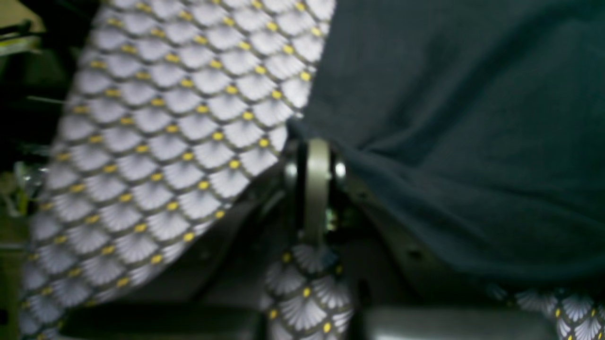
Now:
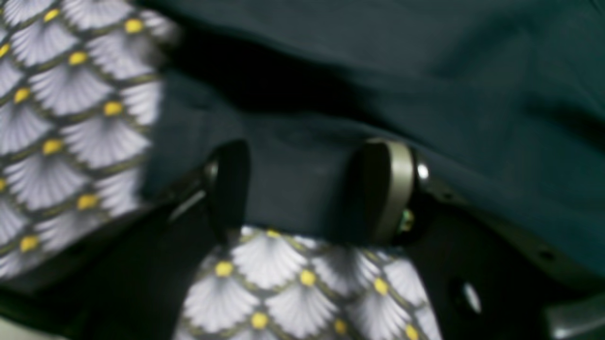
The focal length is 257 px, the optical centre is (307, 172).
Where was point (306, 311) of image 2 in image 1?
hidden
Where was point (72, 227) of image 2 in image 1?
[252, 158]
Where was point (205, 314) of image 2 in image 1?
hidden
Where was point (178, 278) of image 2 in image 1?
on the gripper
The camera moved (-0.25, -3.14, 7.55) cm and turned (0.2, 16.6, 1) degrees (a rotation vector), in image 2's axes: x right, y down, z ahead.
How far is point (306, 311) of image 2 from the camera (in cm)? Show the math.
Same point in image 1: hidden, so can't triangulate
Estimated depth ≈ 11.7 cm
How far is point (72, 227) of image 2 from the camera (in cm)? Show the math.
Same point in image 1: (252, 158)
Lens distortion: small
Without the rotation = (252, 158) rotated by (-0.2, -16.6, -1) degrees = (166, 159)
Disparity in x = 166 - 72 = 94 px
Pixels from centre = 166 - 307 = -141 px
Depth = (focal length · move right - pixels from centre · move ahead) / disparity = (257 · (-0.25) - (-141) · 7.55) / 94 = (-64.25 - (-1064.55)) / 94 = 1000.3 / 94 = 10.6 cm
